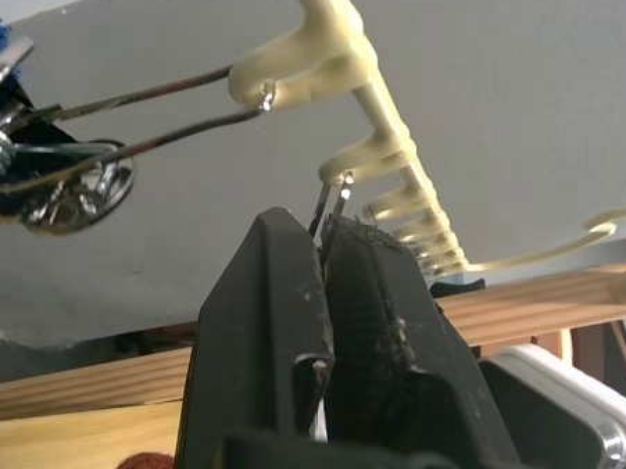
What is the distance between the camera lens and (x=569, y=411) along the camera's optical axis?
15.7 cm

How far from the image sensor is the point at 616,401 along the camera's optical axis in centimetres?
16.0

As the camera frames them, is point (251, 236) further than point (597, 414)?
No

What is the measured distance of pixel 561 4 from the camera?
0.617 m

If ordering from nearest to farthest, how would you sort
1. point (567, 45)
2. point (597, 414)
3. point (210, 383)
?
point (210, 383)
point (597, 414)
point (567, 45)

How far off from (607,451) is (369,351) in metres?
0.113

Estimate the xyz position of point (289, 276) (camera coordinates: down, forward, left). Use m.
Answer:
(0.006, 0.073, 0.003)

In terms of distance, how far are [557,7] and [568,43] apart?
1.65 inches

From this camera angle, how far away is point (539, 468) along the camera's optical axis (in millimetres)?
155

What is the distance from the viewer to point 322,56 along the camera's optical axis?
3.17 inches

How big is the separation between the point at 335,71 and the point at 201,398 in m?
0.052

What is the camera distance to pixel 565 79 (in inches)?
24.94

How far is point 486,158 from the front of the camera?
26.37 inches

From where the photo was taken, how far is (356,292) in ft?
0.257

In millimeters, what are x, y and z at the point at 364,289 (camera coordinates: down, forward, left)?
(8, 77, -7)

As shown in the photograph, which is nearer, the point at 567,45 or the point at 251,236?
the point at 251,236

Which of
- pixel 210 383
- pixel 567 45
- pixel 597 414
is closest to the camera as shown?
pixel 210 383

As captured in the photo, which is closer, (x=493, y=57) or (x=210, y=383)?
(x=210, y=383)

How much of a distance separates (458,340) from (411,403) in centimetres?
1.1

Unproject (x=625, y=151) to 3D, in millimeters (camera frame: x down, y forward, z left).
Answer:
(-92, 633, -346)

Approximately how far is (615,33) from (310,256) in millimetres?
662

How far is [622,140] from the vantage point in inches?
24.87

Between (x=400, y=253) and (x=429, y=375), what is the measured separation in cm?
2.3
